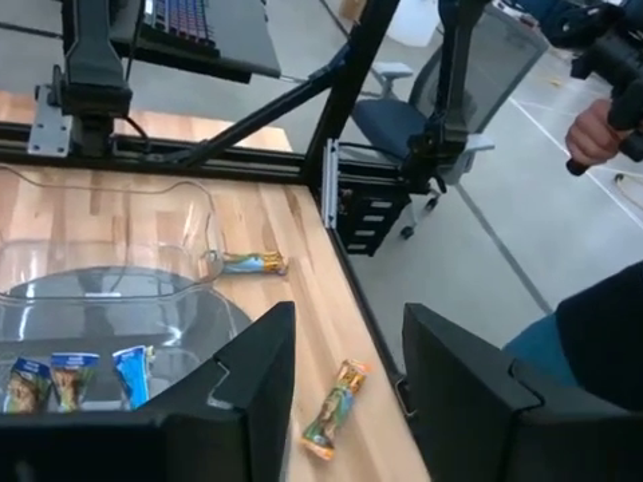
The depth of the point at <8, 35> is 2.217 meters.
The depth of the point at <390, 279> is 1.935 meters.
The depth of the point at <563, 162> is 3.621 meters.
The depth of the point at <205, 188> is 0.699 meters.
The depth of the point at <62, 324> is 0.463 meters.
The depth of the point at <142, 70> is 2.280 meters.
